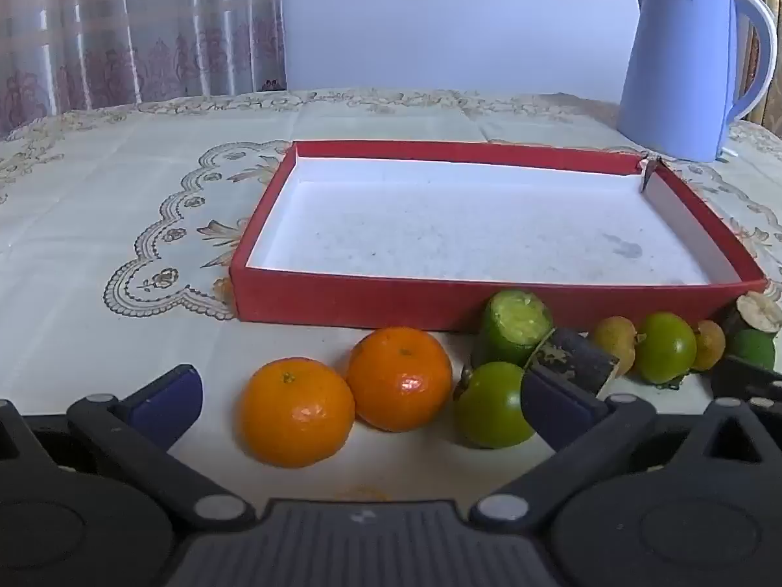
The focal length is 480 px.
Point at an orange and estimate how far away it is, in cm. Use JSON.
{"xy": [295, 407], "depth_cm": 16.2}
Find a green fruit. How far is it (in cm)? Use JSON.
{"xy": [489, 418], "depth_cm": 16.9}
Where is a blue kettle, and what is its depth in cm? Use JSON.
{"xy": [680, 102], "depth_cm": 46.5}
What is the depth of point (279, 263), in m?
0.290
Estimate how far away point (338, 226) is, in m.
0.329
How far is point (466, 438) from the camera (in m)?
0.184
